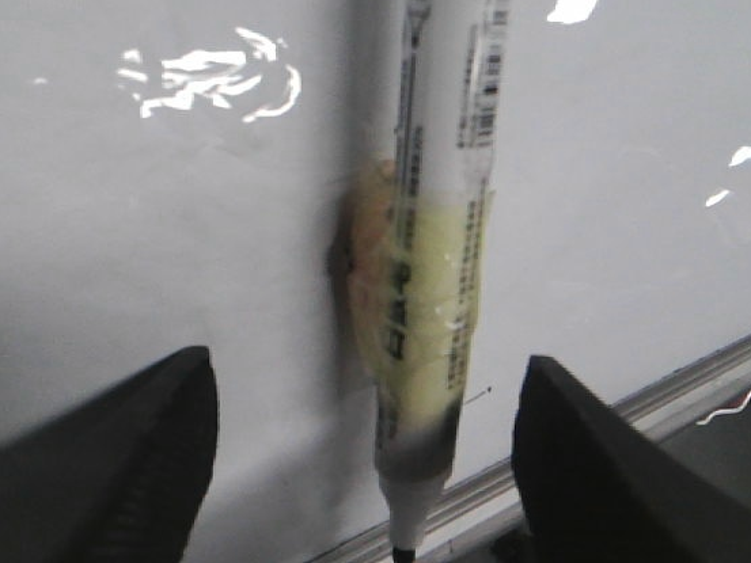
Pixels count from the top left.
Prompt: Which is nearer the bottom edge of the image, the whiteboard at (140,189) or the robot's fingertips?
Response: the robot's fingertips

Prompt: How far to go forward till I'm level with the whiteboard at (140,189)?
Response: 0.5cm

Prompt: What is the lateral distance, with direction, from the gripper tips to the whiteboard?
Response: left 3.6cm

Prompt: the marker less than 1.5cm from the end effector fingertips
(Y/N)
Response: N

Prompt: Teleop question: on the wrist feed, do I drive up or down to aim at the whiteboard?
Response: up

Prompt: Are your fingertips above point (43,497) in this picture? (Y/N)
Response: Y

